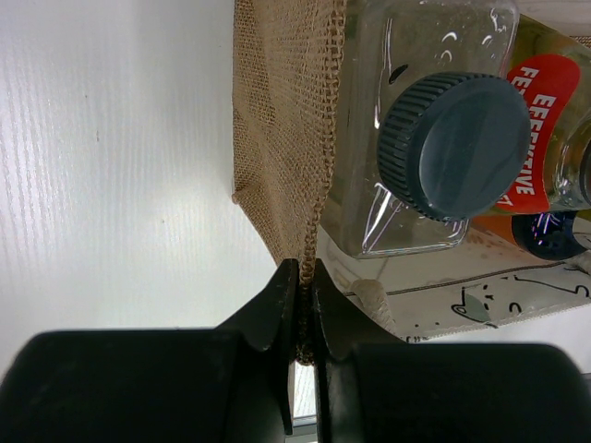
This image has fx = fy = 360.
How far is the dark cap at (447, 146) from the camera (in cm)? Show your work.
True size ≈ 3.5 cm
Opposite edges: (378, 146), (527, 146)
Size in the image = 527 - 378 = 149 px
Depth = focal length * true size / size in the image = 360 * 3.5 / 149 = 8.5 cm
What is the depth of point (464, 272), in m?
0.18
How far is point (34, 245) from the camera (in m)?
0.24
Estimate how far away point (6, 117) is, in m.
0.20
